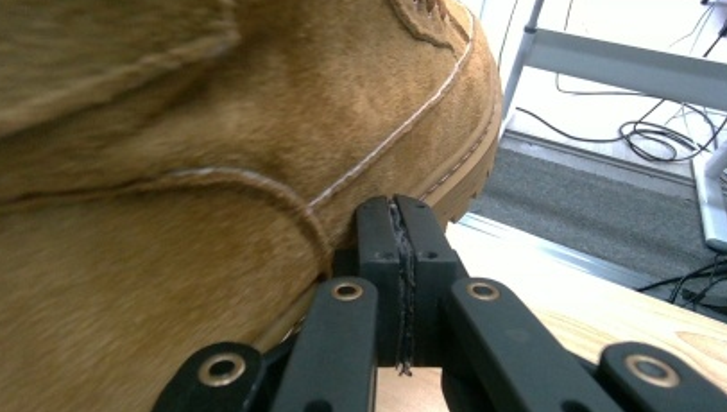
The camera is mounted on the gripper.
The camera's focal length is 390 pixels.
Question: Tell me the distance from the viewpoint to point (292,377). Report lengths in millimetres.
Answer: It's 52 millimetres away.

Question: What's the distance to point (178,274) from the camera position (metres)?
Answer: Depth: 0.090 metres.

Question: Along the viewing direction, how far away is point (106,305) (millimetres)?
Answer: I'd estimate 66 millimetres.

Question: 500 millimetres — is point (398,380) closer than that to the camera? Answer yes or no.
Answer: Yes

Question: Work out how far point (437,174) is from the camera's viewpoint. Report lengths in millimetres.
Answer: Around 148 millimetres.

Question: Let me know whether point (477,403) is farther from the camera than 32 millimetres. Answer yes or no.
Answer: Yes

